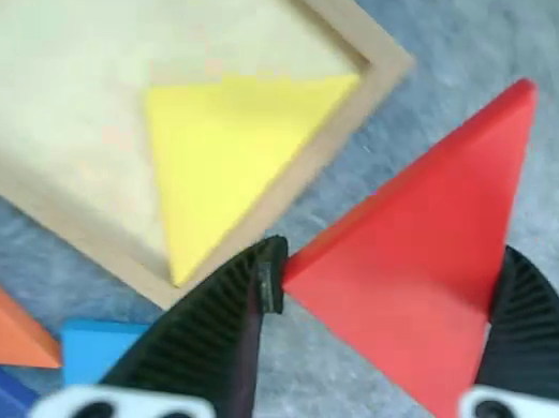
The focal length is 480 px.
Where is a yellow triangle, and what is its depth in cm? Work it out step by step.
Location: (225, 136)
Edges: (158, 86), (269, 183)
Apparent size = √((269 − 158)² + (183 − 86)²) = 147 px
Actual size ≈ 4.6 cm
Distance = focal length × actual size / apparent size = 480 × 4.6 / 147 = 15.0 cm
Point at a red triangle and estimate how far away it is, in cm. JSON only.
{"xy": [400, 275], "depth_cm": 11.0}
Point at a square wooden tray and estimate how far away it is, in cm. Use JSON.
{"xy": [112, 0], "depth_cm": 15.1}
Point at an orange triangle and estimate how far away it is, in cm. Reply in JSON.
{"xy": [14, 340], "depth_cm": 16.5}
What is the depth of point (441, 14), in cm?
16.1
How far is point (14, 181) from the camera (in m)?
0.154
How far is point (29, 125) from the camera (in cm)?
15.7
